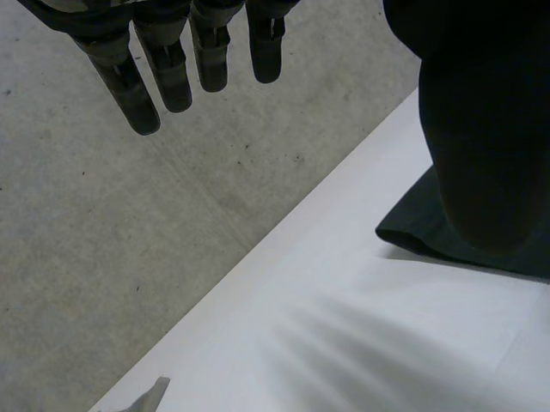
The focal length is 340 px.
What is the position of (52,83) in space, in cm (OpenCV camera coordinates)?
(-38.6, -21.7, 57.9)

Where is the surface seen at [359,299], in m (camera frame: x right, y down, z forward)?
(0.078, 0.085, 0.315)

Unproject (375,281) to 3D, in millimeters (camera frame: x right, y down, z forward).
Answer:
(95, 70, 320)

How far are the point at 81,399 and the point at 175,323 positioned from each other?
196 mm

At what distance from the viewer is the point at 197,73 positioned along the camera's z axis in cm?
67.0

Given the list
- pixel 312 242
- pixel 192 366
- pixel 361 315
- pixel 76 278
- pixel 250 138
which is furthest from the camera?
pixel 250 138

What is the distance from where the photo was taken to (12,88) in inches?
21.94

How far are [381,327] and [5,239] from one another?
59.9cm

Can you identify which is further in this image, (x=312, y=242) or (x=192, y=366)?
(x=312, y=242)

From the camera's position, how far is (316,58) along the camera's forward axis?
0.776m

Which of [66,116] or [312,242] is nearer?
[312,242]

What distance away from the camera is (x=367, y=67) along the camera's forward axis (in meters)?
0.829

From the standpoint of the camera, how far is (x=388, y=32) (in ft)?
2.820

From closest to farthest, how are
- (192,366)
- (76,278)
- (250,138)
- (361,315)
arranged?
(361,315)
(192,366)
(76,278)
(250,138)

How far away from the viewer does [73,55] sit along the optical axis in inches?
23.31

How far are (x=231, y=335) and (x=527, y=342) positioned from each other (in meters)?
0.332

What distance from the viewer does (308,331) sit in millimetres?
327

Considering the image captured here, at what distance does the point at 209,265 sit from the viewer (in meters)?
0.672

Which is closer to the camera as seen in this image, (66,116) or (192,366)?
(192,366)

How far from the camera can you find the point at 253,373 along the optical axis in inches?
13.15

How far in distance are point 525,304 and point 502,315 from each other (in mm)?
15

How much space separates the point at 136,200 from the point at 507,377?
59.8 centimetres

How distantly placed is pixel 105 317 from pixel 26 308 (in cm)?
12.2
